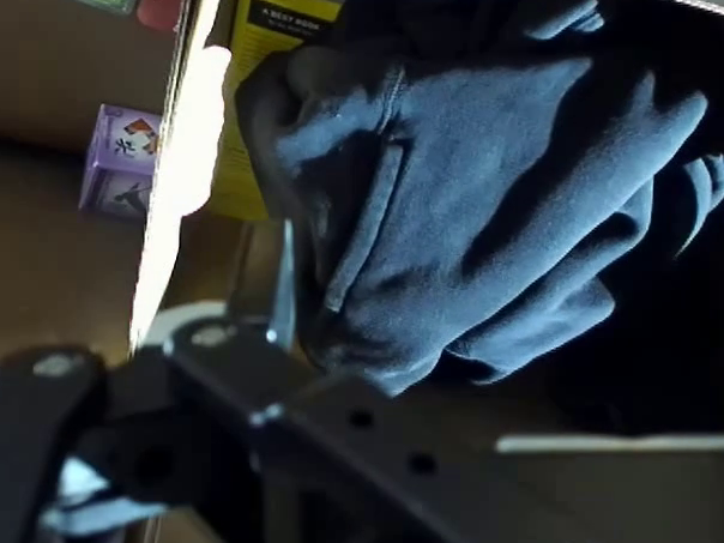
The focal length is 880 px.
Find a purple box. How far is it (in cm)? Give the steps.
Location: (121, 151)
Endpoints: (111, 214), (129, 109)
Span in pixels = √((129 - 111)² + (214 - 109)²) = 107 px
Real span ≈ 8.2 cm
Distance from the camera = focal length × real span / span in pixels = 880 × 8.2 / 107 = 67.4 cm
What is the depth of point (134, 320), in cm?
47.8
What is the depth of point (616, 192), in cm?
46.7
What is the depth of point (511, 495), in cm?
7.8
